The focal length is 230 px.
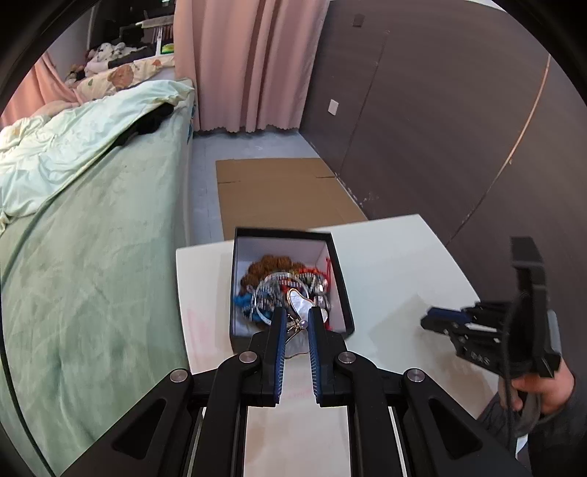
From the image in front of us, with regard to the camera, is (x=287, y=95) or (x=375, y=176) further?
(x=287, y=95)

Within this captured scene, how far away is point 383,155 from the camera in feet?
2.925

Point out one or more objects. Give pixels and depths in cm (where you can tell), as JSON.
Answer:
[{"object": "green-covered bed", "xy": [92, 257]}, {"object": "flattened cardboard", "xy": [279, 191], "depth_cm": 109.4}, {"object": "white table", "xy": [396, 264], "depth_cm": 31.5}]

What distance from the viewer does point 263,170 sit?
1.193m

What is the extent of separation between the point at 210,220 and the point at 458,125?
102.2 centimetres

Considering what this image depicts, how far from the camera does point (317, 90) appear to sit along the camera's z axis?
1.241m

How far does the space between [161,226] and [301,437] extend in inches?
12.38

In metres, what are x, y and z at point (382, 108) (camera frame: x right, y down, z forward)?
(0.395, -0.663, 0.809)

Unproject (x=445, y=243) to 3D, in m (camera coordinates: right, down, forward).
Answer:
(0.540, -0.040, 0.680)

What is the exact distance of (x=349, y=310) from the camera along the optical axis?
19.2 centimetres

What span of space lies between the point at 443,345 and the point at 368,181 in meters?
0.941

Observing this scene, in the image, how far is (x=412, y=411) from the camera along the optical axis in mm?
48

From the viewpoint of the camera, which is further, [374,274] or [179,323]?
[374,274]

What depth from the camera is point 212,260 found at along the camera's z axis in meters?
0.261

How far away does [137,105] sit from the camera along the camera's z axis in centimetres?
40.7

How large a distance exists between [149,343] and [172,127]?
0.591 metres

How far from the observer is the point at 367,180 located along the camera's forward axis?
3.379 feet

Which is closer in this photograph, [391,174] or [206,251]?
[206,251]
